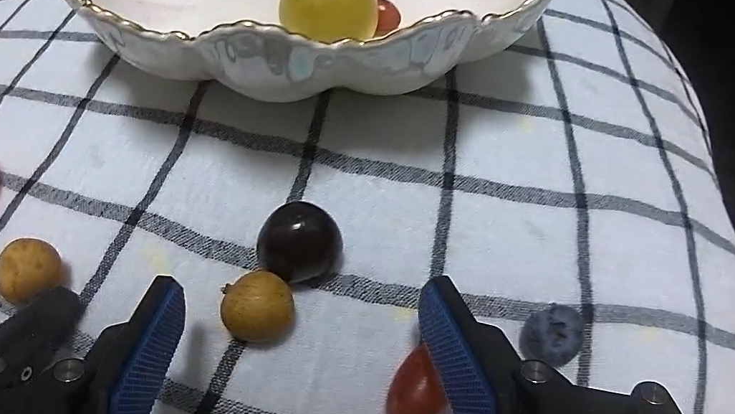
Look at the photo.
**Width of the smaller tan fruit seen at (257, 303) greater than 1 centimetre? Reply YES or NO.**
YES

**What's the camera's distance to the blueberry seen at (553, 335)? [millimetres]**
117 millimetres

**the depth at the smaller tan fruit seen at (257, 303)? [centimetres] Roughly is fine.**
12 centimetres

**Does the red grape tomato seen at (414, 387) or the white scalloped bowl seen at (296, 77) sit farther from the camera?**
the white scalloped bowl

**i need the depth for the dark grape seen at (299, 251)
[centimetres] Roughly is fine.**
14 centimetres

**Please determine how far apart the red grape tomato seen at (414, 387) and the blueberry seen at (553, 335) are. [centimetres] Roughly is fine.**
5 centimetres

